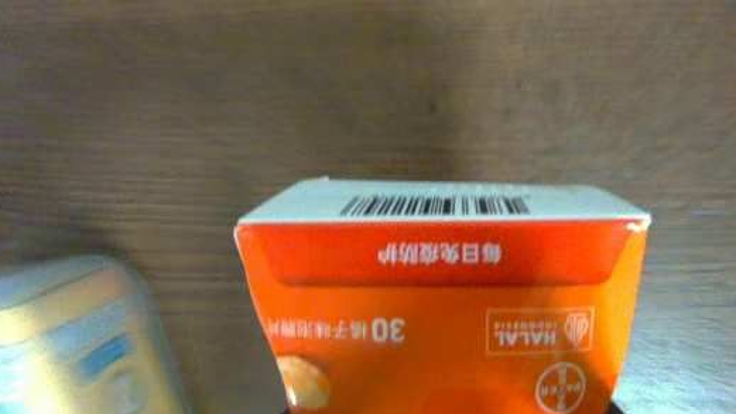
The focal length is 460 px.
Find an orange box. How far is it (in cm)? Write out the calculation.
Position in the image: (445, 291)
Endpoints: (271, 342), (625, 349)
Span in pixels = sqrt((625 - 271)^2 + (349 - 342)^2) = 354 px
Real span: about 6.0 cm
Distance = focal length * real span / span in pixels = 460 * 6.0 / 354 = 7.8 cm
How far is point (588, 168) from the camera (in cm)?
15.3
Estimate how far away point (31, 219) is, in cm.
16.7
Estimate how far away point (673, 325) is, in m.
0.166
